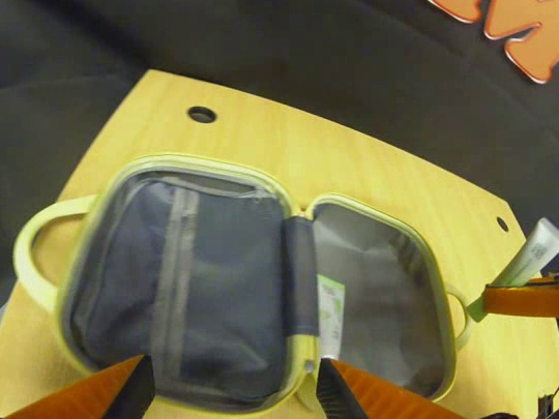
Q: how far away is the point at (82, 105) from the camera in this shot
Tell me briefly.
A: Somewhere near 60.2 cm.
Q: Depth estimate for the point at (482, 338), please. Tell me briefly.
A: I'd say 45.0 cm.
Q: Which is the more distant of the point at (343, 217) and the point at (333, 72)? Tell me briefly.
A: The point at (333, 72) is the farther one.
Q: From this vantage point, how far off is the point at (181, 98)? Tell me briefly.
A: It's roughly 65.3 cm from the lens.
